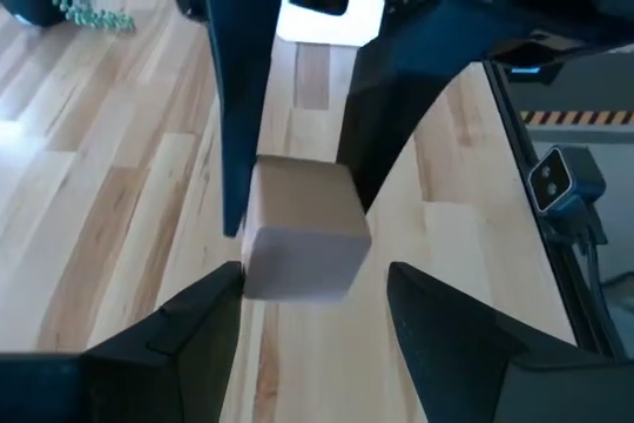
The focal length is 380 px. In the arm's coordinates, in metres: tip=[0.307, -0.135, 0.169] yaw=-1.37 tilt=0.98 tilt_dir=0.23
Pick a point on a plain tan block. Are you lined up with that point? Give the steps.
Plain tan block: at (307, 236)
Spot straight below the gripper: (322, 281)
Gap right in the image ≈ -0.005 m
Gap up in the image ≈ 0.000 m
Image right, in the arm's axes = (cos(yaw), sin(yaw)) = (cos(-1.37), sin(-1.37)) = (0.199, -0.980)
Image up, in the arm's axes = (-sin(yaw), cos(yaw)) = (0.980, 0.199)
Move = gap right × image right + gap up × image up = -0.005 × (0.199, -0.980) + 0.000 × (0.980, 0.199) = (-0.001, 0.005) m
Target = tip + move = (0.307, -0.135) + (-0.001, 0.005) = (0.306, -0.130) m
Length of the move = √((-0.001)² + 0.005²) = 0.005 m
Lined up (within 0.02 m)? 0.005 < 0.02, so yes
